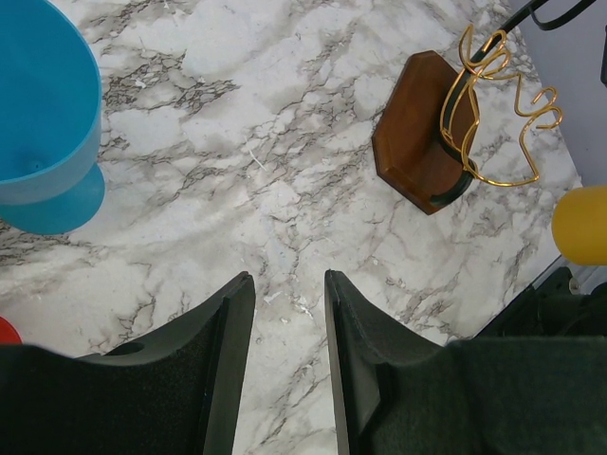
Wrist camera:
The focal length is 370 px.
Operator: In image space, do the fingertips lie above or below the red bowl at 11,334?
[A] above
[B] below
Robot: A
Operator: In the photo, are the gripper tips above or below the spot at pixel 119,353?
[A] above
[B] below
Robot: A
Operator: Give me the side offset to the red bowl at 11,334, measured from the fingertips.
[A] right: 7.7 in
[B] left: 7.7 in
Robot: B
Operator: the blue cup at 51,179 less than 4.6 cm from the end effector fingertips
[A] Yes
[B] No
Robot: B
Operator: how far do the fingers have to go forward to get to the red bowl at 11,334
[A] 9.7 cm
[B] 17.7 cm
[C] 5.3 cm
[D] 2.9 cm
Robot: D
